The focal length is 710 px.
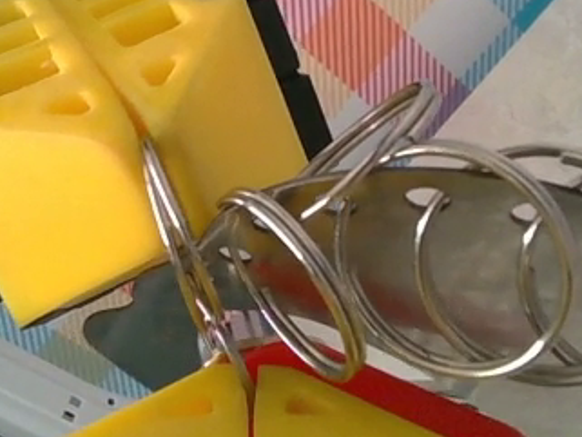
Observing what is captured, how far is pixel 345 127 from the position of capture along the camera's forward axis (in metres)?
0.814

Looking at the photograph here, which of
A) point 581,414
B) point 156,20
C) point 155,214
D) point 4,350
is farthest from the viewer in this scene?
point 4,350

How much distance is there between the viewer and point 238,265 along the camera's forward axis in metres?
0.091

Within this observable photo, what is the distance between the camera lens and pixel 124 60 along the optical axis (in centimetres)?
9.1

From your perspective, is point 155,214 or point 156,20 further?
point 156,20

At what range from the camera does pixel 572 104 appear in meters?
0.622

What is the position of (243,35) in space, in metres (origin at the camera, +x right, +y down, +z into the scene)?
(-0.007, -0.026, 0.098)

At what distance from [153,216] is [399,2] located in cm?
73.5

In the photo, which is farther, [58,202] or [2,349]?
[2,349]

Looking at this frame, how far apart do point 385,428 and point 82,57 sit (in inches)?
2.35

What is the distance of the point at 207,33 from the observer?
0.304 feet

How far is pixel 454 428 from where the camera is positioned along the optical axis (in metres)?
0.084

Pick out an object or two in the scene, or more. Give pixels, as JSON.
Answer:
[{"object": "keyring", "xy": [564, 285]}, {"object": "keys", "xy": [401, 405]}]

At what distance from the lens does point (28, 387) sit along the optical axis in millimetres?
490

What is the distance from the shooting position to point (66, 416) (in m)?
0.496

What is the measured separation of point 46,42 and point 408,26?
0.723 metres

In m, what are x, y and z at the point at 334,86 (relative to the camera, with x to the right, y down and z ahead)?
(0.048, -0.147, 0.785)

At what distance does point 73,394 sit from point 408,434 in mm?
474
